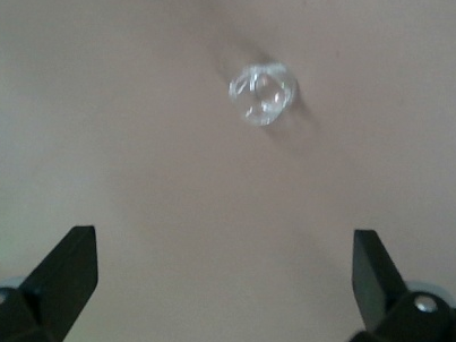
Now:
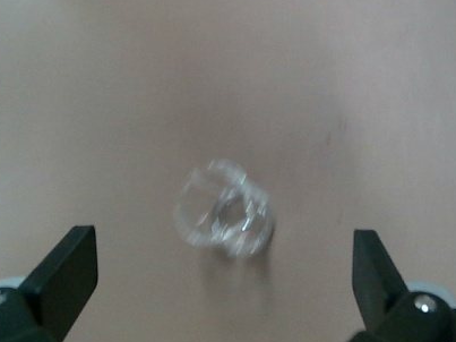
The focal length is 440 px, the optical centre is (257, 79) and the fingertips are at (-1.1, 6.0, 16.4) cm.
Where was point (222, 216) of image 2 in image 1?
[264, 96]
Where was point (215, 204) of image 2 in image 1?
[254, 92]
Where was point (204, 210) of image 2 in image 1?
[249, 104]
